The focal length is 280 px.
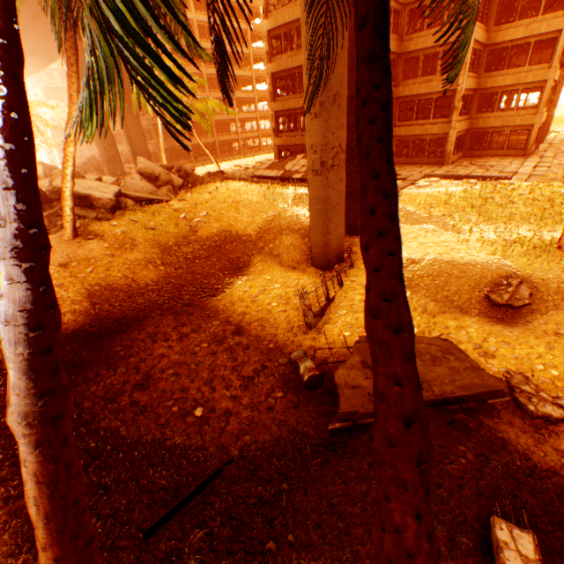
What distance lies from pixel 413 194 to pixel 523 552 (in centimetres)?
1780

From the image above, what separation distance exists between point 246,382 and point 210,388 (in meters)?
0.95

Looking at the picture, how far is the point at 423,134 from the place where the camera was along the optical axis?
24.3 meters

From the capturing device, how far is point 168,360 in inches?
338

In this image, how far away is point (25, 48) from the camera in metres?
36.1

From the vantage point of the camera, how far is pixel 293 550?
392cm

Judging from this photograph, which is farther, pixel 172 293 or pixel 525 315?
pixel 172 293

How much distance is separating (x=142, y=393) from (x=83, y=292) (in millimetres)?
5244

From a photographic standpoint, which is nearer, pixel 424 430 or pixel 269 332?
pixel 424 430

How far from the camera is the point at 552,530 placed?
4.04 metres

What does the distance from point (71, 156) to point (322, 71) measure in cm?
952

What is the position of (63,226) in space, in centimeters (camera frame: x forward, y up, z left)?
(1284, 251, 997)

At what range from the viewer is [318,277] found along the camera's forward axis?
43.4ft

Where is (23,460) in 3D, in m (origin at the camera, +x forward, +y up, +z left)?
(2.38, -1.50, 2.18)

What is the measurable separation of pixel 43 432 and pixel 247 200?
1670 cm

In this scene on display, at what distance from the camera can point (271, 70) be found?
25.7m

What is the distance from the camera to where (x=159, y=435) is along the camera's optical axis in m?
6.18

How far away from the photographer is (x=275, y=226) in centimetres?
1591

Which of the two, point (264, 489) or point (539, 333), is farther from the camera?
point (539, 333)

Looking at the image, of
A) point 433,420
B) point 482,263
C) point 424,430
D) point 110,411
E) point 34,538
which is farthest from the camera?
point 482,263

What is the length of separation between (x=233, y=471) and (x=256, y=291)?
763 centimetres

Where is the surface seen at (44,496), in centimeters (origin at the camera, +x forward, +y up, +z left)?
(242, -184, 204)

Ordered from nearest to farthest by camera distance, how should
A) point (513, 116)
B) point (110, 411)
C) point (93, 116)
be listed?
point (93, 116), point (110, 411), point (513, 116)
